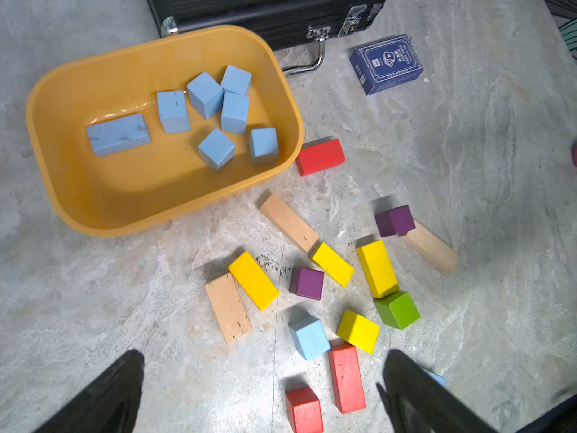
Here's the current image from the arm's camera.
Which side should I shove the blue building block located at [119, 134] from, right or left, so it slides out of the frame across the more distant side edge?
Answer:
Left.
If you push the blue building block located at [119, 134] sideways from its left side, as seen from the camera, does it move toward the gripper or away from the gripper?
Answer:
Toward the gripper.
